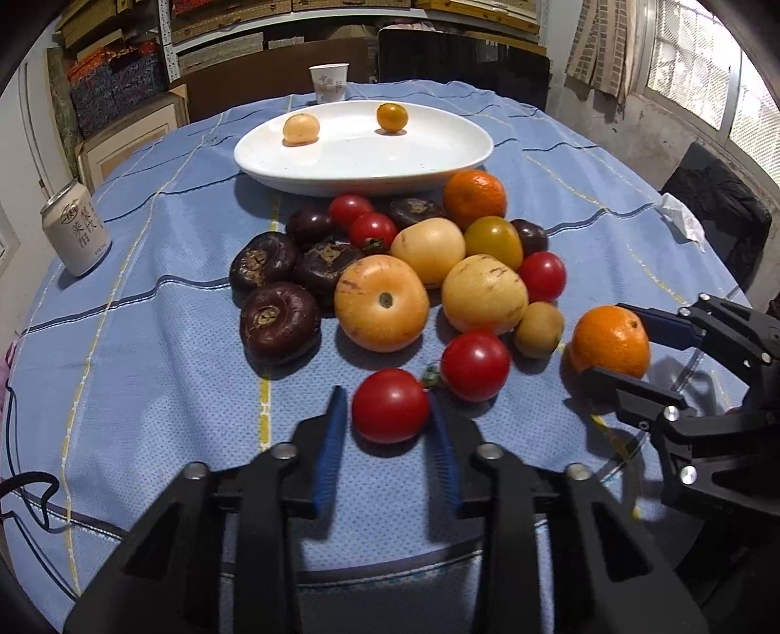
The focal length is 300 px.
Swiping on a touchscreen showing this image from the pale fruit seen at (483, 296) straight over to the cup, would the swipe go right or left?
left
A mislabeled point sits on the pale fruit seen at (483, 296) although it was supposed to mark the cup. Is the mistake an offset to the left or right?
right
